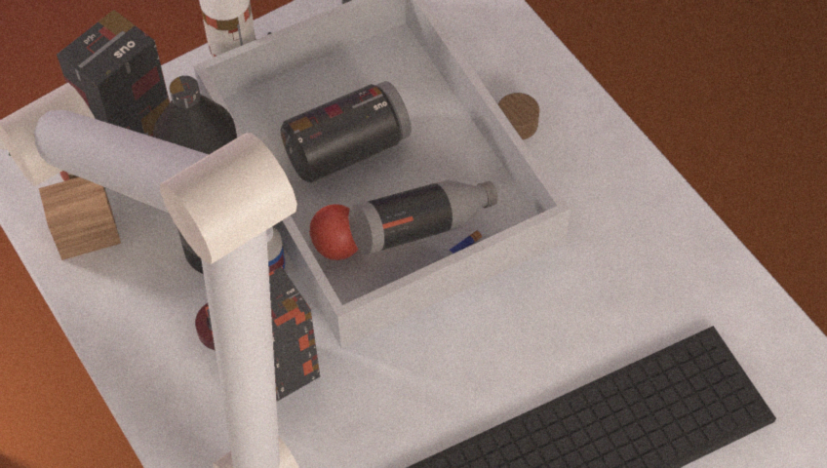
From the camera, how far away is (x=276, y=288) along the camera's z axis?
1561 millimetres

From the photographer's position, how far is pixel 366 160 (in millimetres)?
1838

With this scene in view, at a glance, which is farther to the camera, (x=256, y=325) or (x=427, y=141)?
(x=427, y=141)

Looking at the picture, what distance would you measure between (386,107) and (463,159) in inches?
4.88

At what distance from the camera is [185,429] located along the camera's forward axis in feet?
5.422

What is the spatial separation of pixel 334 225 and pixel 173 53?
1187 millimetres

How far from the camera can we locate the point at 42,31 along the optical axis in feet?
9.265

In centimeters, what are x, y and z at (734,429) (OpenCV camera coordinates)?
(35.4, 21.5, 163.2)

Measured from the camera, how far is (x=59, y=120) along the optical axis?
1.118m

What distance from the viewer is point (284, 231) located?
172.7 cm

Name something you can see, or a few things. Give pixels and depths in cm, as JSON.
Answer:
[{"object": "cylinder", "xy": [521, 113], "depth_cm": 183.9}, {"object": "battery", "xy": [465, 242], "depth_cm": 176.2}]

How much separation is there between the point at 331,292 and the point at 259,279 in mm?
655

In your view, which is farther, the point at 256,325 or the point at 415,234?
the point at 415,234

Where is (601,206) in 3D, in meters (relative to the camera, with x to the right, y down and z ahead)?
(0.228, -0.034, 1.803)

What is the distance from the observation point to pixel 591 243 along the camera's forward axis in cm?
177.5

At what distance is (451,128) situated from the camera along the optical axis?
1.863 metres

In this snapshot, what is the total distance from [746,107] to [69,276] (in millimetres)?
1425
